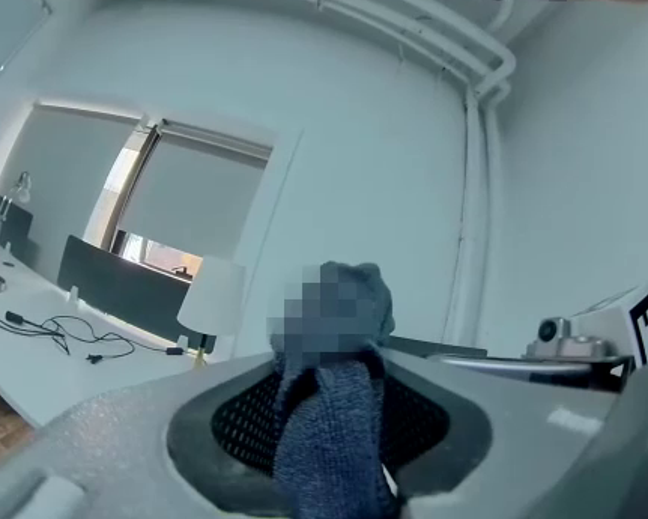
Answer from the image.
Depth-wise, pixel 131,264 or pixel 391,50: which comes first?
The closer one is pixel 131,264.

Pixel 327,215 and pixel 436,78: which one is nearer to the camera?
Pixel 327,215 is nearer.

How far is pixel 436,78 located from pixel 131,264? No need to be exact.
approx 2.17 m

